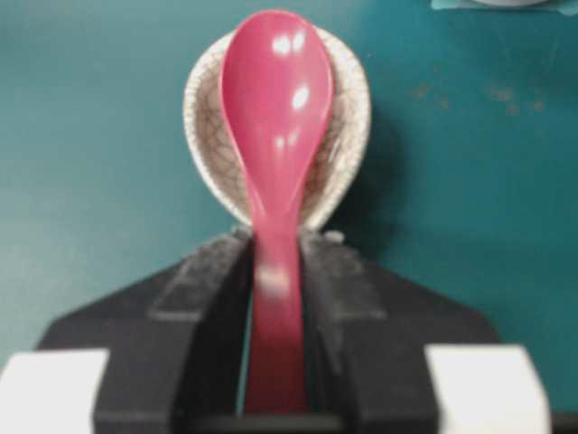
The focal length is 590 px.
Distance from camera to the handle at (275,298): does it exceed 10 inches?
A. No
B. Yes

A

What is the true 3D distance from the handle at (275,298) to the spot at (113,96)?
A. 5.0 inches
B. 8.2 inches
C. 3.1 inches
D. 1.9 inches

A

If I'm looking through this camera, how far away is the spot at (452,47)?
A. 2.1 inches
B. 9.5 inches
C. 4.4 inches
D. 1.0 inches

B

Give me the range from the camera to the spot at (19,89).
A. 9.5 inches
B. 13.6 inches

A

